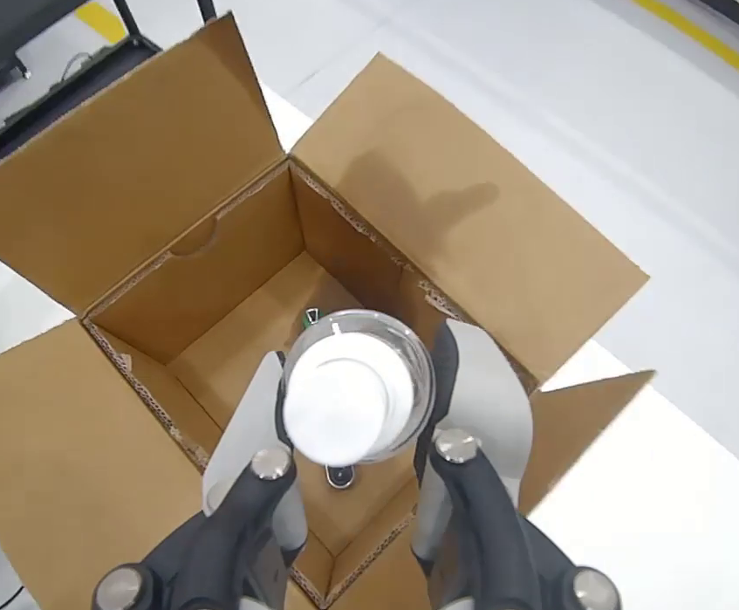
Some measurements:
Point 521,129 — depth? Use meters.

The camera sees point 521,129 at a depth of 1.432 meters.

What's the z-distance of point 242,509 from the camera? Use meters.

The depth of point 242,509 is 0.074 meters.

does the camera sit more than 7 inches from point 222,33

Yep

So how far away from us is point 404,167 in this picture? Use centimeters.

Measured from the camera, point 404,167 is 37.1 centimeters away.

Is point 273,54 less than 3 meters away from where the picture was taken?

Yep

